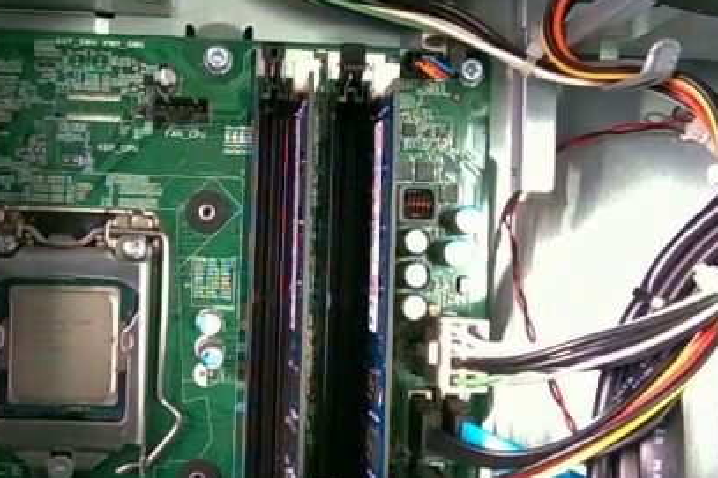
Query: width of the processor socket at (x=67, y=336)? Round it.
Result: 0.03 m
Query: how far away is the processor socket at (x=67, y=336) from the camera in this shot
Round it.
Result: 0.19 m
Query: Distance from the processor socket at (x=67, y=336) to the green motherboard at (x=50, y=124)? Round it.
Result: 0.06 m
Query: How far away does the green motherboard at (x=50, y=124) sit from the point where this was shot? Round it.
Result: 0.20 m
